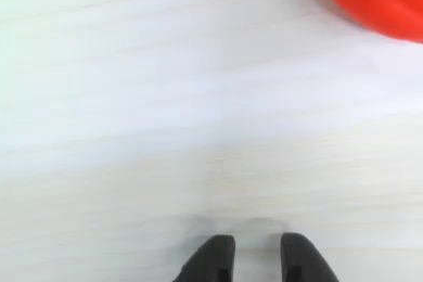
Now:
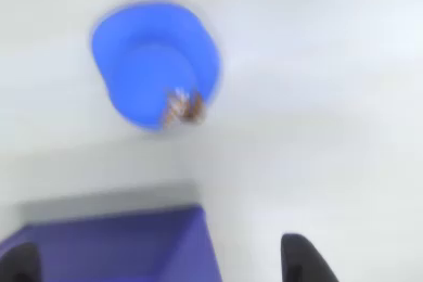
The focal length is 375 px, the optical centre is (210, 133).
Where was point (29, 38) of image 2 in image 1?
out of view
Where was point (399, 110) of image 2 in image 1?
out of view
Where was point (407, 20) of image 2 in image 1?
out of view
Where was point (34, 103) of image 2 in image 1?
out of view
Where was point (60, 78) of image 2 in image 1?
out of view
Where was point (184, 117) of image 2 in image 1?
out of view
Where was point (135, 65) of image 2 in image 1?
out of view
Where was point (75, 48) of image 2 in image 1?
out of view
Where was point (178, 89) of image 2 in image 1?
out of view
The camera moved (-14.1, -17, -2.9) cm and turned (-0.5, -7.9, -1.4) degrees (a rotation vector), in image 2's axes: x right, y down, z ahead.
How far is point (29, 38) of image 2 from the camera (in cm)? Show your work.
Same point in image 1: out of view, so can't triangulate
Depth by eye ≈ 26.8 cm
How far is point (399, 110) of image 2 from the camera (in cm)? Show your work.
Same point in image 1: out of view, so can't triangulate
Depth by eye ≈ 22.0 cm
